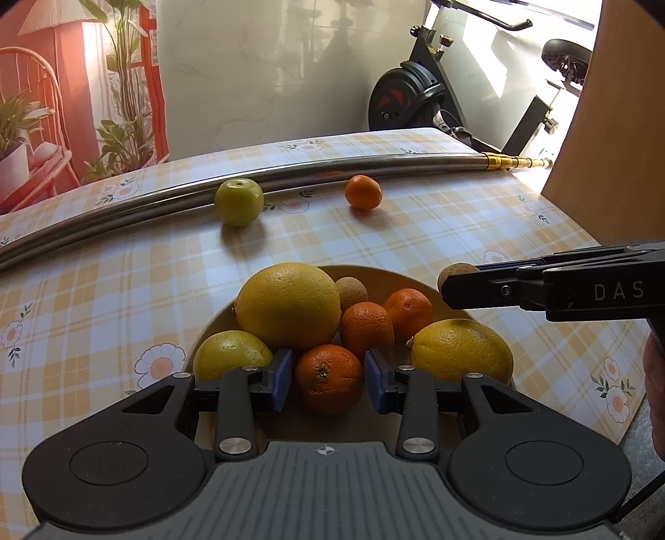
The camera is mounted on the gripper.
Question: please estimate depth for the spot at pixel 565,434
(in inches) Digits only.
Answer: 2.0

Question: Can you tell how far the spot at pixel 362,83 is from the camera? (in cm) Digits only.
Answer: 132.9

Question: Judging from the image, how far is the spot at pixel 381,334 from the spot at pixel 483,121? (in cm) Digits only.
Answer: 131.0

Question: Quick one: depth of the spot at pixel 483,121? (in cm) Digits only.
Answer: 107.2

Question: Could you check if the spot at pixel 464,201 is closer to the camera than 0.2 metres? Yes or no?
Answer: no

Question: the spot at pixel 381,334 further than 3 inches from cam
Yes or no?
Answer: yes

